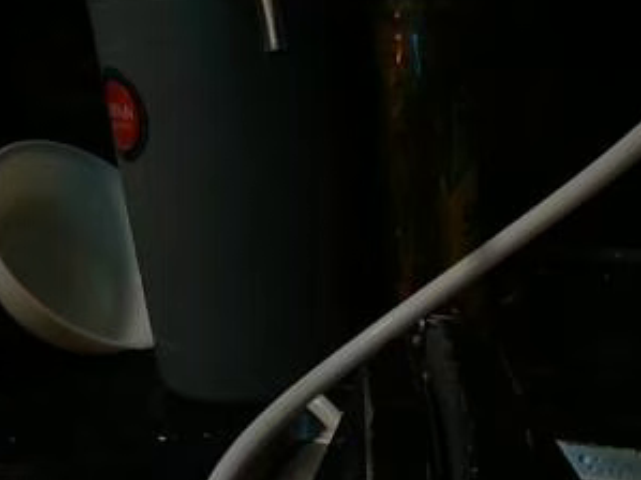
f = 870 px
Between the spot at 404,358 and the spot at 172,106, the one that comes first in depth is the spot at 404,358.
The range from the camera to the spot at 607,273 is 0.472 metres.
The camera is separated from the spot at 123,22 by 0.401 metres.
